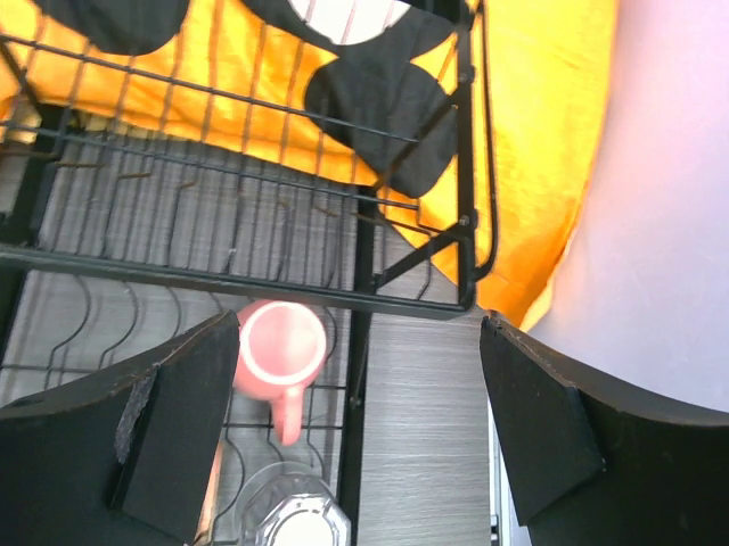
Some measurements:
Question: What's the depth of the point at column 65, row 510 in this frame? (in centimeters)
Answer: 6.7 centimetres

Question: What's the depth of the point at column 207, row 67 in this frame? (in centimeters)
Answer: 33.9 centimetres

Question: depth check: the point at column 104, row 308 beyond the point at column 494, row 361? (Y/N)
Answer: Y

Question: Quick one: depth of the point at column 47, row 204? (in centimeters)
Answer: 37.1 centimetres

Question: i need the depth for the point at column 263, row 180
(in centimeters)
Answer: 45.1 centimetres

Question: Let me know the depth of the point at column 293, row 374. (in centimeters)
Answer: 29.7 centimetres

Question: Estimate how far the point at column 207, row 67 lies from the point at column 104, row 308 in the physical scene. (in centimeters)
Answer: 21.5 centimetres

